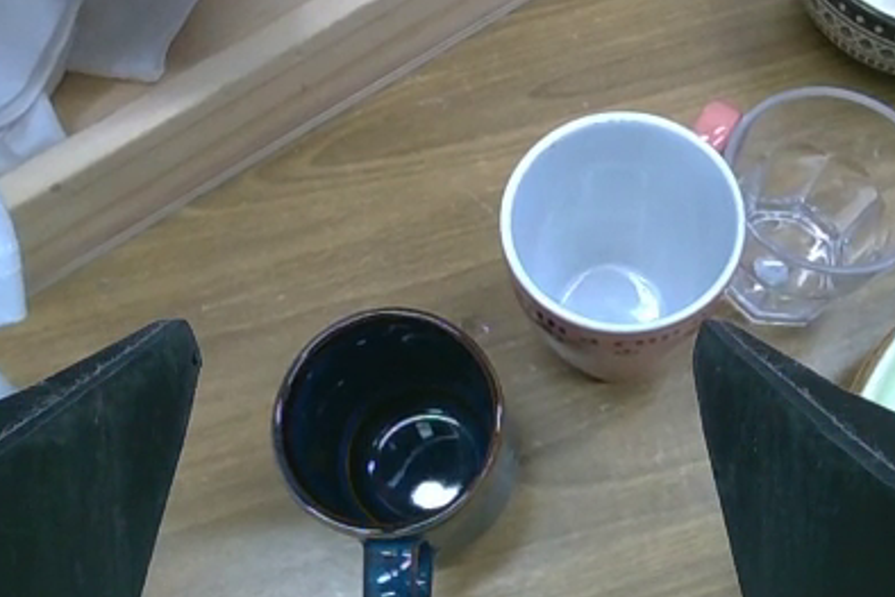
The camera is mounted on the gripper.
Prompt: Which way would a fan aimed from the dark mug at (391, 427) at the pale mug at (623, 234) push the air, right or left as seen by the camera?
Response: Right

Prompt: Moving your eyes downward from the top of the picture, which do you hit first: the pale mug at (623, 234) or the dark mug at (391, 427)?
Response: The pale mug

Prompt: If fog creeps into the image from the bottom edge, which of the dark mug at (391, 427) or the pale mug at (623, 234) is swallowed first?
Response: The dark mug

Prompt: If someone at the camera is told to take the leftmost of the two, which do they pick, the dark mug at (391, 427) or the pale mug at (623, 234)?
Response: The dark mug

